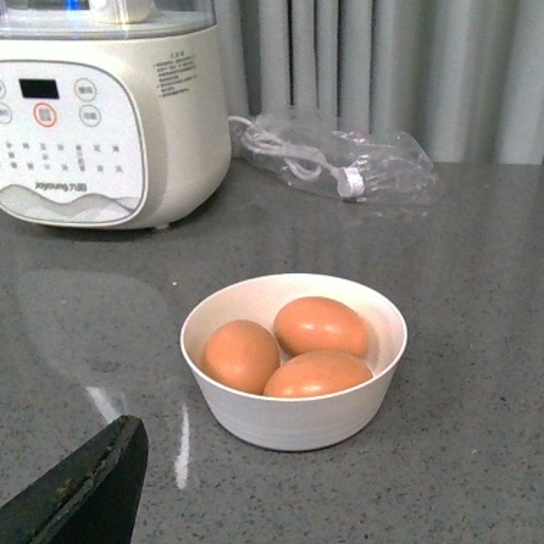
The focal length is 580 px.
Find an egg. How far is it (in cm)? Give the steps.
Position in the image: (241, 357)
Edges: (210, 337), (273, 372)
Size in the image = √((273 − 210)² + (372 − 337)²) = 72 px
Real size ≈ 4.0 cm
Distance from the camera = focal length × real size ÷ size in the image = 580 × 4.0 ÷ 72 = 32.2 cm
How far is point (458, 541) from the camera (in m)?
0.244
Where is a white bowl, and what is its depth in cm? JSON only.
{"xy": [266, 422], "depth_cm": 26.9}
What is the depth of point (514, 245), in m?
0.506
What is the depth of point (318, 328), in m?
0.322
